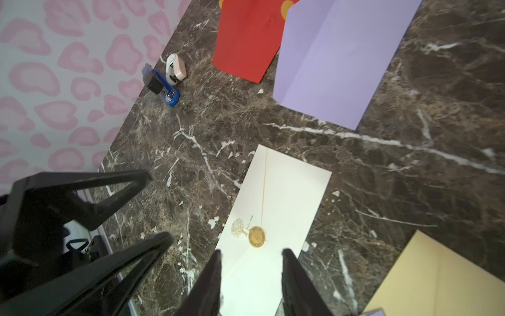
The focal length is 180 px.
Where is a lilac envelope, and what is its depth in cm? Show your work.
Pixel: (341, 36)
Edge pixels: (284, 29), (387, 65)
Size in the image = sqrt((387 - 284)^2 + (65 - 29)^2) = 109 px
Actual size: about 14.3 cm
Distance from the camera = focal length * actual size / size in the image = 180 * 14.3 / 109 = 23.6 cm
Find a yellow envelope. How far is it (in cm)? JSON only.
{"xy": [434, 283], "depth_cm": 15.6}
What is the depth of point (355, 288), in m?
0.182
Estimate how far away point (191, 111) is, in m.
0.373
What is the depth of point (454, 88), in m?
0.184
